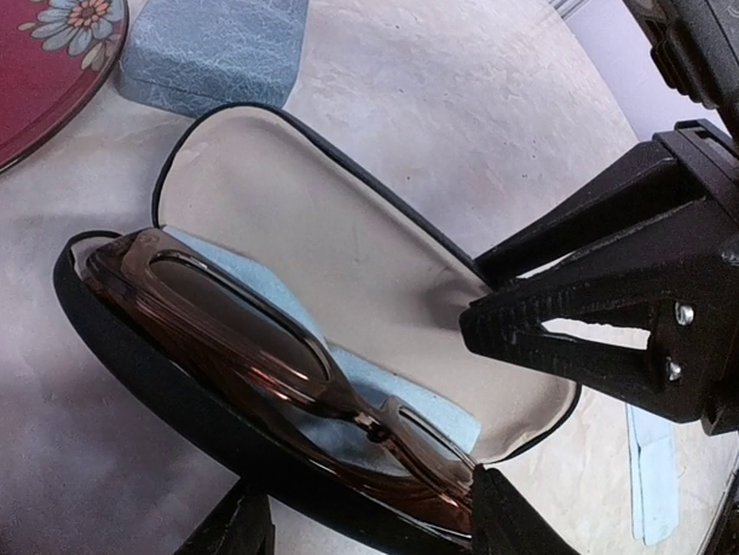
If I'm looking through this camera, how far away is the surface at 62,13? 12.5 cm.
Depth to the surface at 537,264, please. 13.7 cm.
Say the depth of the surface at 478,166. 24.0 cm.
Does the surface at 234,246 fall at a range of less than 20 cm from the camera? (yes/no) Yes.
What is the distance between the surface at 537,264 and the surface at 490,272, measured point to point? 1.7 cm.
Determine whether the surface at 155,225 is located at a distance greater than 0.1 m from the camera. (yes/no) Yes.
